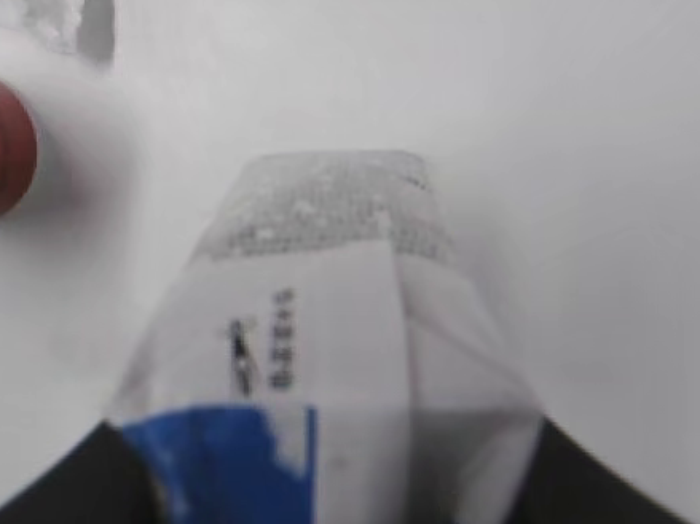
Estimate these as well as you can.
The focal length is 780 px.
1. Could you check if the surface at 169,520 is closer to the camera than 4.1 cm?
nope
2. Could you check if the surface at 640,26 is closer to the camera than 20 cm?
nope
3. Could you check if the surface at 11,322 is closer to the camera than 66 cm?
yep
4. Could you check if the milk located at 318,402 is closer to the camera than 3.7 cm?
nope
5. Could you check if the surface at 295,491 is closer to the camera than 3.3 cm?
nope
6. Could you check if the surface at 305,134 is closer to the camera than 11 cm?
nope
